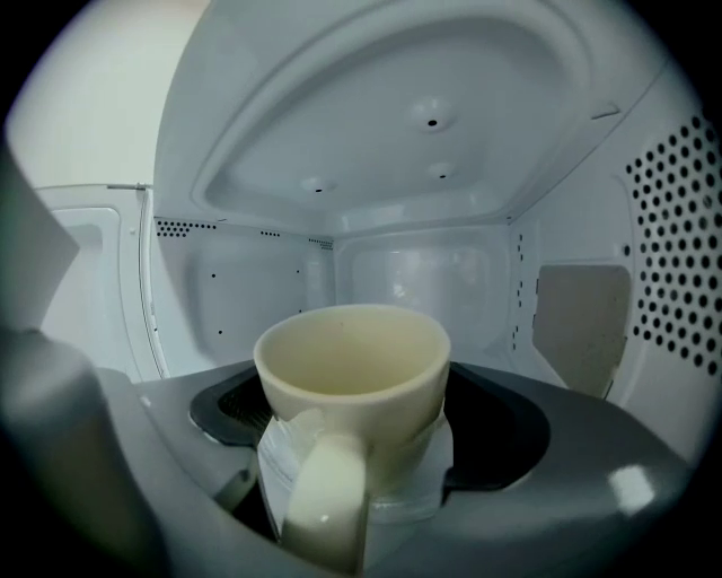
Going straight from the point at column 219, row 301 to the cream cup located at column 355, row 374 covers 16.5 cm.
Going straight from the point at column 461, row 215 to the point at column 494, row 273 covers 10.0 cm.
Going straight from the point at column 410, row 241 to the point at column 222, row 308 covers 27.2 cm.
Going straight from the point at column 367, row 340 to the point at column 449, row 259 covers 20.1 cm.
